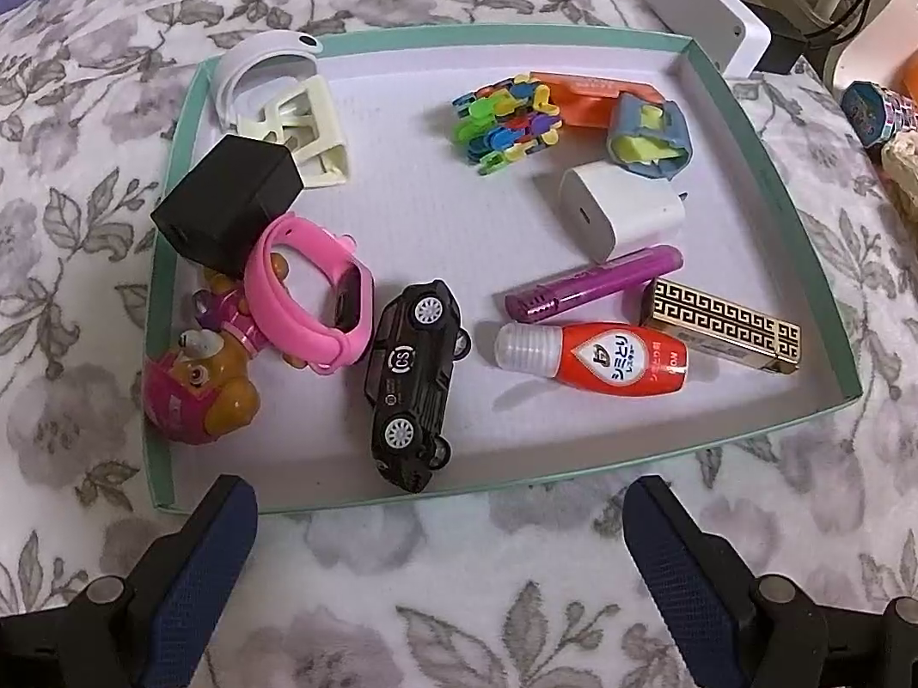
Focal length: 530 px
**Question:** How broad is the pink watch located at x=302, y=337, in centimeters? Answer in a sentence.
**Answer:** The pink watch located at x=302, y=337 is approximately 4.9 centimeters in width.

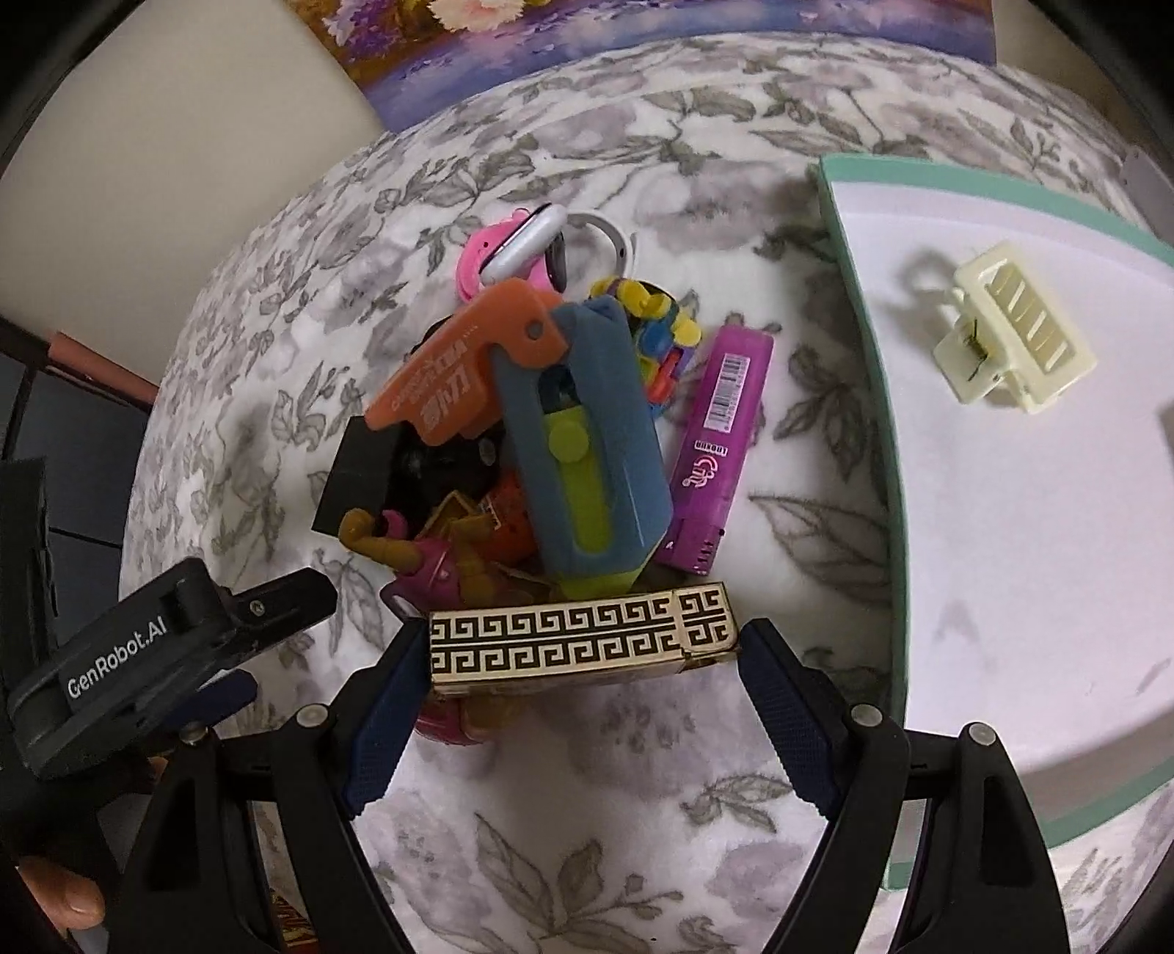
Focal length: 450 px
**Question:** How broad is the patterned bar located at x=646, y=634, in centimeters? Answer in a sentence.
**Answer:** The patterned bar located at x=646, y=634 is approximately 2.0 centimeters in width.

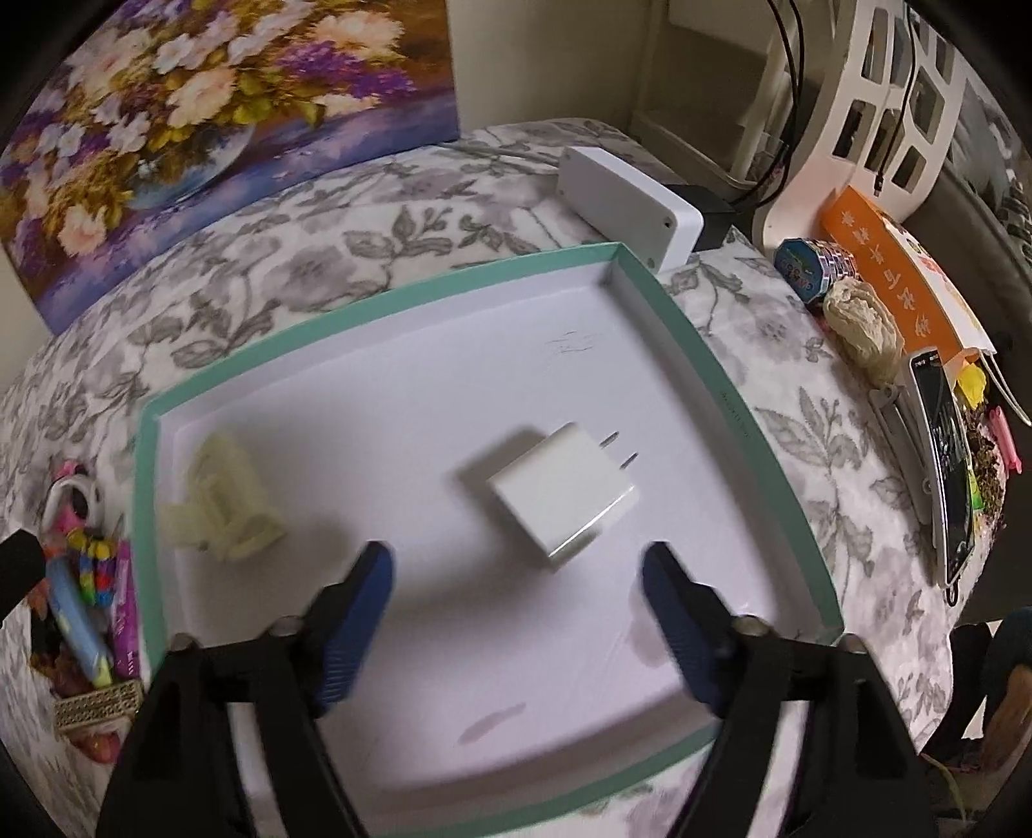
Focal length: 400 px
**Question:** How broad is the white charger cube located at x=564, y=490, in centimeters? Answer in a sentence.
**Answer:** The white charger cube located at x=564, y=490 is approximately 4.1 centimeters in width.

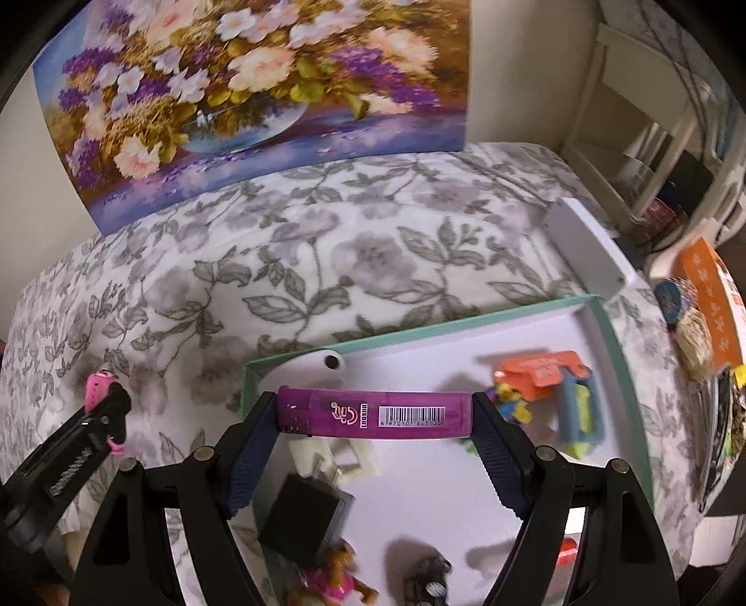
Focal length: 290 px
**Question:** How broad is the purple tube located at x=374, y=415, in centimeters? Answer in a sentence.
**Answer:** The purple tube located at x=374, y=415 is approximately 1.9 centimeters in width.

